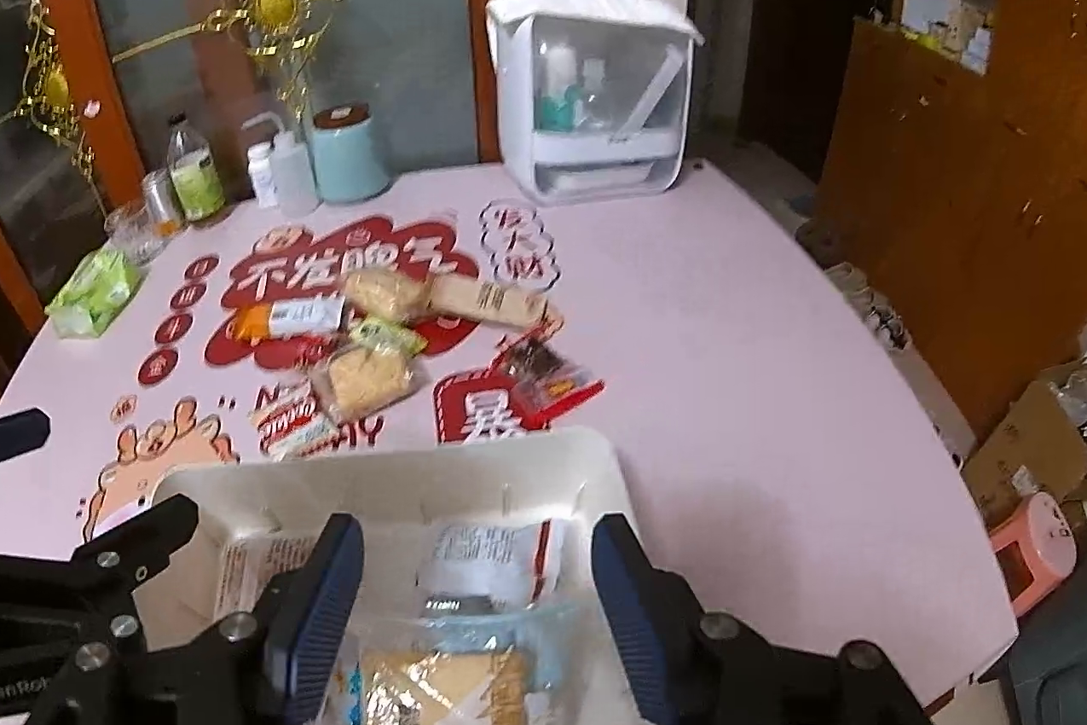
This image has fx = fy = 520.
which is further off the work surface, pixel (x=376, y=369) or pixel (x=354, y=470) Pixel (x=354, y=470).
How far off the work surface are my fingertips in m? 0.223 meters.
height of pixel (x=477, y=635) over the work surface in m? 0.054 meters.
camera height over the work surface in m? 0.343 meters.
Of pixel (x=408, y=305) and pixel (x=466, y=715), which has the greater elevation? Pixel (x=466, y=715).
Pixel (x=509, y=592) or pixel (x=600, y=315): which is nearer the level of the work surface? Pixel (x=600, y=315).
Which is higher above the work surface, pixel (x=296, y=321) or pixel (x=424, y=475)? Pixel (x=424, y=475).
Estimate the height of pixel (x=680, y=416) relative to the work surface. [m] 0.000 meters.
